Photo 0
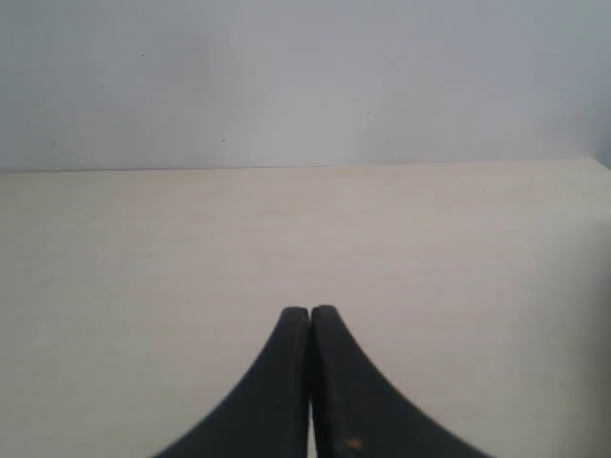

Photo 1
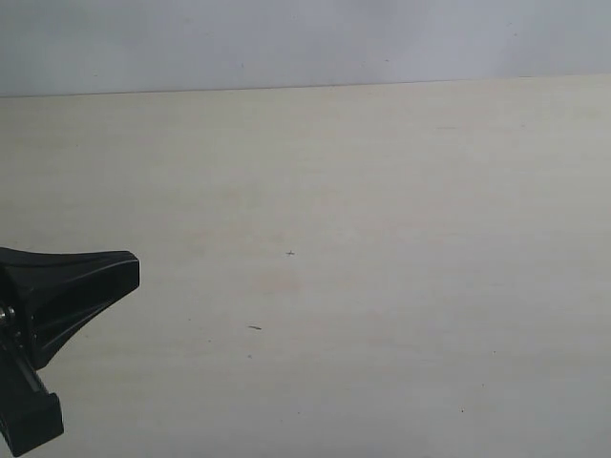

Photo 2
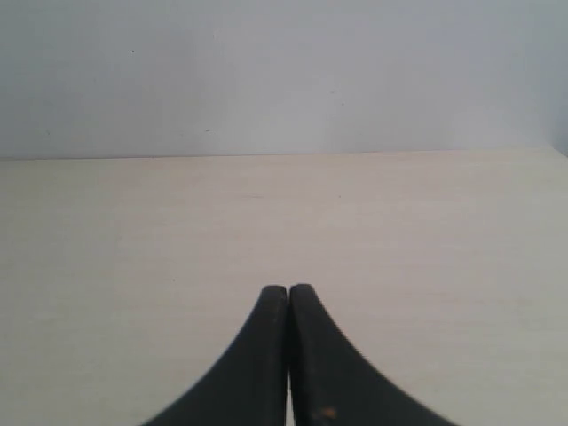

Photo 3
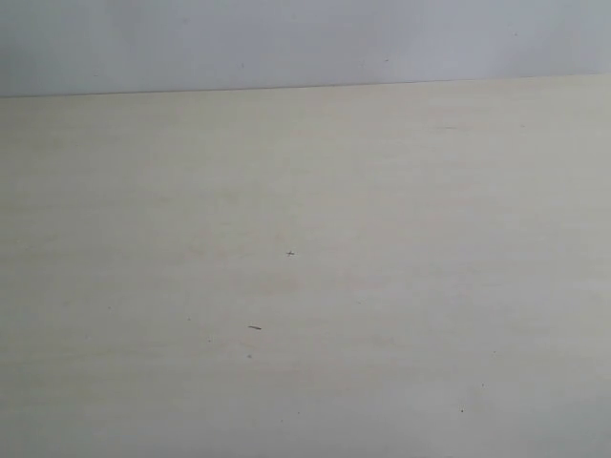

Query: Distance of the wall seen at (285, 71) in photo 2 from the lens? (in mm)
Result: 622 millimeters
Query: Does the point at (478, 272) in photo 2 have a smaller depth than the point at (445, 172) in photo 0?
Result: yes
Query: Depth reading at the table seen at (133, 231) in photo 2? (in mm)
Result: 513 millimeters
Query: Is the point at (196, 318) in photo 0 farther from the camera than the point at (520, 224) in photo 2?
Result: no
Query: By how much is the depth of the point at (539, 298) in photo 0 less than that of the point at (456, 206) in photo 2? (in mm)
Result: 116 millimeters
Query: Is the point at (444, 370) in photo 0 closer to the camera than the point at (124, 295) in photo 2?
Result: yes
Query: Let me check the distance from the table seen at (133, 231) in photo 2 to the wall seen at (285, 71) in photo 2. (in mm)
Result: 302 millimeters
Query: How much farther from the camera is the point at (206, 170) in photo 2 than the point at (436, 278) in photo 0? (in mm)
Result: 189 millimeters
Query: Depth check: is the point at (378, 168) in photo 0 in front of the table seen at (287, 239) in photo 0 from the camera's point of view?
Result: no
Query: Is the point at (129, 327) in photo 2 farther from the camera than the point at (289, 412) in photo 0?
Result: yes
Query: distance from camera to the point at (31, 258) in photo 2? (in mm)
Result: 469 millimeters
